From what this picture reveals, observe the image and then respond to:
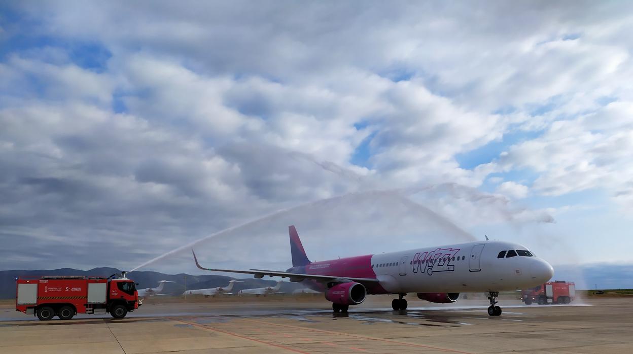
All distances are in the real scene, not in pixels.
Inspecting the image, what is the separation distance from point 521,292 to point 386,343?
158 feet

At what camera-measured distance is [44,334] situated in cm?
1764

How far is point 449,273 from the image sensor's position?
27.8 meters

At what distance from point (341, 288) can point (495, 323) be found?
12108mm

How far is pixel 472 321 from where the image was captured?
71.6 feet

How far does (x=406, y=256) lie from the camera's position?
3191 centimetres

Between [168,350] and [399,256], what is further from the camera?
[399,256]

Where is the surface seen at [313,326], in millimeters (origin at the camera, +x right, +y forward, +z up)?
(-121, 20500, -6467)

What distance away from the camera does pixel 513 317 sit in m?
24.7

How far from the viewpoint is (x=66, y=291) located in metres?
26.4

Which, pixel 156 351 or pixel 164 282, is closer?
pixel 156 351

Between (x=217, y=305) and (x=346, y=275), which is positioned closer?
(x=346, y=275)

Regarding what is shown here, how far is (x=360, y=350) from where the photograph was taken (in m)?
12.1

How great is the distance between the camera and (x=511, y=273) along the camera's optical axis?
24625 millimetres

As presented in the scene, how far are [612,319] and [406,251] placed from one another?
12.7 meters

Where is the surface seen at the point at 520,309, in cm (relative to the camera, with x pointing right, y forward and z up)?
(1487, 3450, -966)

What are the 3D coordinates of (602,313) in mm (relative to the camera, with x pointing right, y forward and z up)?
(17005, 28172, -8133)

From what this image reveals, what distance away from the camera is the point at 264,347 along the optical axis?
507 inches

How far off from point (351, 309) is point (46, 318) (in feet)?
72.4

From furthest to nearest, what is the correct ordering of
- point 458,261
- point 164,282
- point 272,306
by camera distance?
point 164,282 → point 272,306 → point 458,261

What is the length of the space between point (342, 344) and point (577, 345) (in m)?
6.45

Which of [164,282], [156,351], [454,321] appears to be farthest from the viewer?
[164,282]

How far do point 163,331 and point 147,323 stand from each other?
5.02 meters
